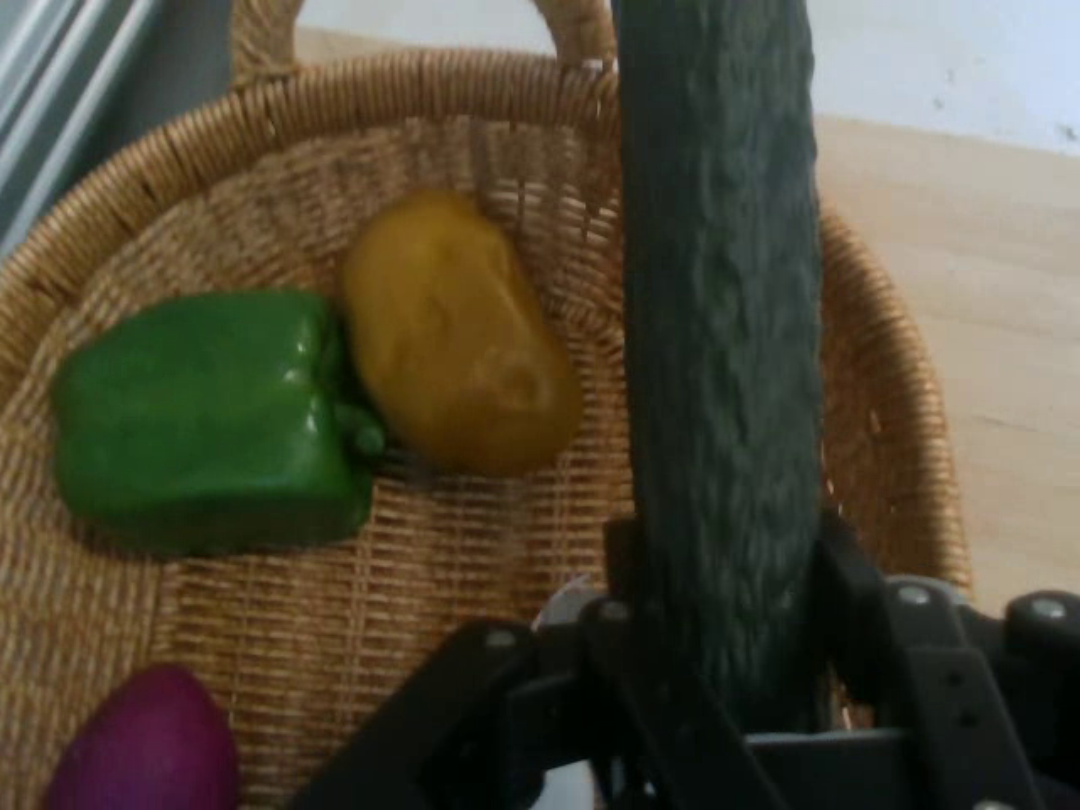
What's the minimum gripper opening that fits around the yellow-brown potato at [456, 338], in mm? 56 mm
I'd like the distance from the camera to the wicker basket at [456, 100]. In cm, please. 29.3 cm
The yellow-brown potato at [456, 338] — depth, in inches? 10.8 in
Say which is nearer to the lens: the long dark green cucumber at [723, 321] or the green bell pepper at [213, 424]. the long dark green cucumber
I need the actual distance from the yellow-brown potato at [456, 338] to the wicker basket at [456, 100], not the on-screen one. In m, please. 0.071 m
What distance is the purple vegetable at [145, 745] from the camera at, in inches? 10.1 in
